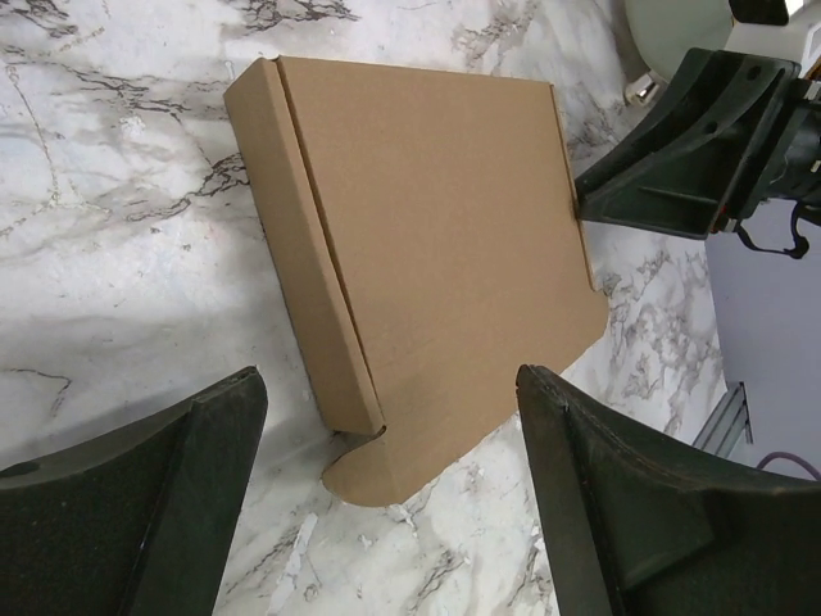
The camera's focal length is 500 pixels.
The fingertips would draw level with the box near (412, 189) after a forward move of 8.5 cm.
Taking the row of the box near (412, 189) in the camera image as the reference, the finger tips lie below it.
